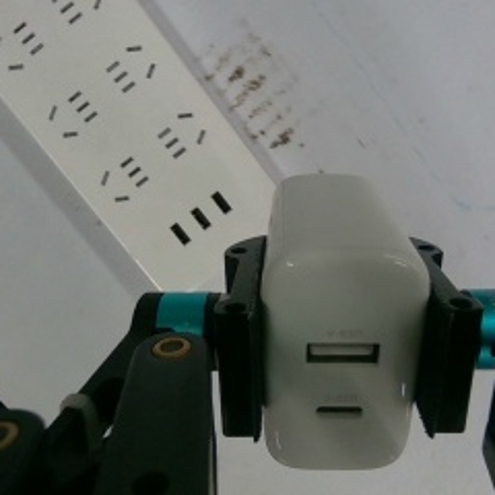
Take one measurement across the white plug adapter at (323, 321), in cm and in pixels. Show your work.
Physical size ≈ 3.1 cm
Endpoints: (264, 314), (419, 333)
Size in pixels = √((419 - 264)² + (333 - 314)²) = 156 px
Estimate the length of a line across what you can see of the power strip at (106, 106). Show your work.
Physical size ≈ 8.3 cm
Endpoints: (48, 154), (174, 51)
Size in pixels = √((174 - 48)² + (154 - 51)²) = 163 px
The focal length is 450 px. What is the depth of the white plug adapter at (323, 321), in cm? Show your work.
Depth = focal length · physical size / size in pixels = 450 · 3.1 / 156 = 8.9 cm
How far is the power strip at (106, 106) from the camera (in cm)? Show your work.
Depth = focal length · physical size / size in pixels = 450 · 8.3 / 163 = 22.9 cm
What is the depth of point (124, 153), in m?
0.23
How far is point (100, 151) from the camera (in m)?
0.23
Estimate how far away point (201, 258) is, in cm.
24.3
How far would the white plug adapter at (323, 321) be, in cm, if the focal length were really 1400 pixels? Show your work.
Depth = focal length · physical size / size in pixels = 1400 · 3.1 / 156 = 27.8 cm
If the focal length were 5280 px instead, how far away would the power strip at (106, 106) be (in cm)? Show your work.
Depth = focal length · physical size / size in pixels = 5280 · 8.3 / 163 = 268.9 cm
